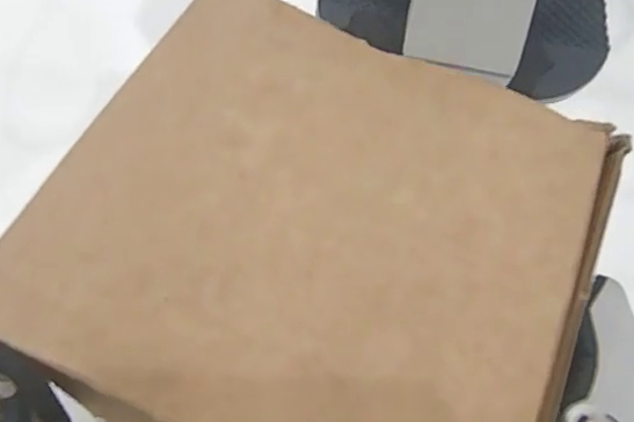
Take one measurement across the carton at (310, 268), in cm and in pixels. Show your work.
True size ≈ 8.7 cm
Opposite edges: (57, 167), (567, 371)
Apparent size = √((567 − 57)² + (371 − 167)²) = 549 px
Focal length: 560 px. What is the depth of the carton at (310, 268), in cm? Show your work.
Distance = focal length × true size ÷ apparent size = 560 × 8.7 ÷ 549 = 8.9 cm
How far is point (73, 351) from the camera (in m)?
0.076
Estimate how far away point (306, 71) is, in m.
0.101
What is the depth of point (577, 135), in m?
0.102
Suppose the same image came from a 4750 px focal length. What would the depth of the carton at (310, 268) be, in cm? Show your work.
Distance = focal length × true size ÷ apparent size = 4750 × 8.7 ÷ 549 = 75.3 cm
